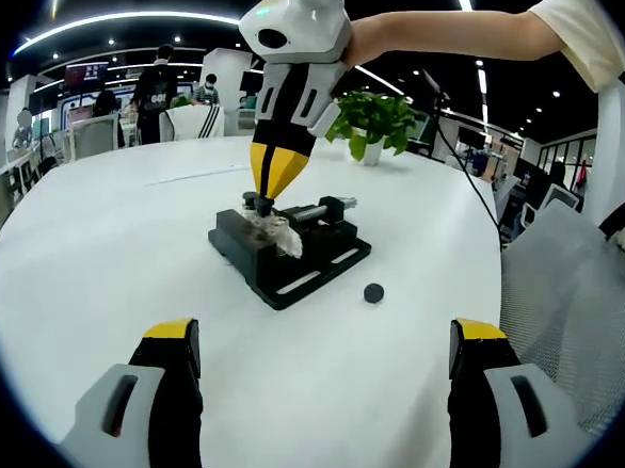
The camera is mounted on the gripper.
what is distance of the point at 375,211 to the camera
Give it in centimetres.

That's 39.7 cm.

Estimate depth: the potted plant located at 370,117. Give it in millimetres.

Around 668 mm.

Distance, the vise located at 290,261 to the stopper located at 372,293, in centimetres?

That's roughly 8.1 cm.

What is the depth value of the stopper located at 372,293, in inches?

It's about 7.7 in away.

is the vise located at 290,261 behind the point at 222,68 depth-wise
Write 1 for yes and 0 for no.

0

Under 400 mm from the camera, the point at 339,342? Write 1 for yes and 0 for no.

1

